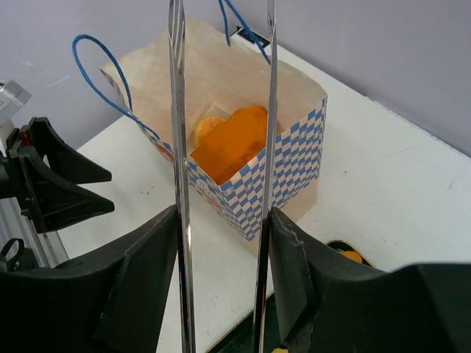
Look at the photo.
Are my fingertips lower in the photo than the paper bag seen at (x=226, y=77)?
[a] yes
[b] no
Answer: a
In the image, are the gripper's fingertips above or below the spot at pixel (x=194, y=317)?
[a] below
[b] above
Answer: b
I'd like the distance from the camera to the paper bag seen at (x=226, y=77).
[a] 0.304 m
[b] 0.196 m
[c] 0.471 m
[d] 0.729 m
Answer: c
